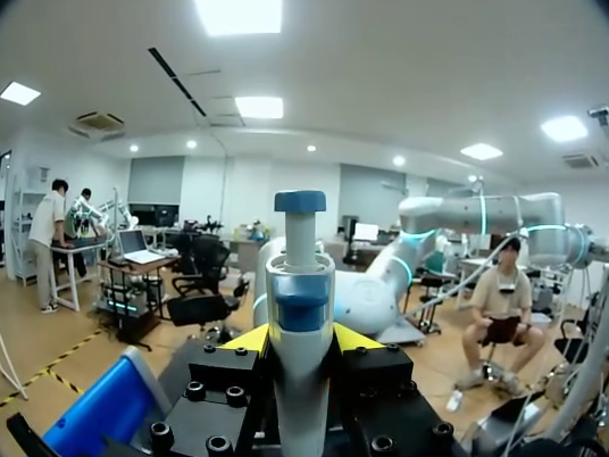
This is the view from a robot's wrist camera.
Input: Depth of the surface at (327, 75) from the viewer?
Output: 6.8 feet.
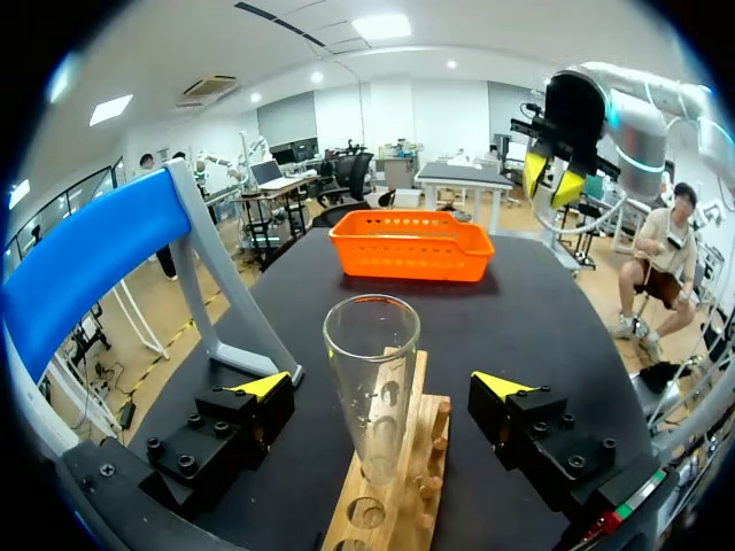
Input: Depth of the surface at (262, 270) from the viewer?
Output: 7.0 feet.
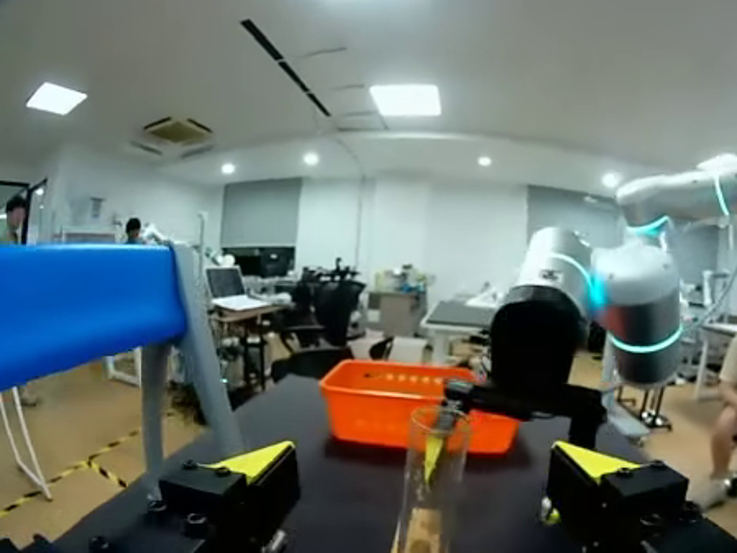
Input: Depth of the surface at (596, 104) from the viewer?
Output: 7.6 feet.
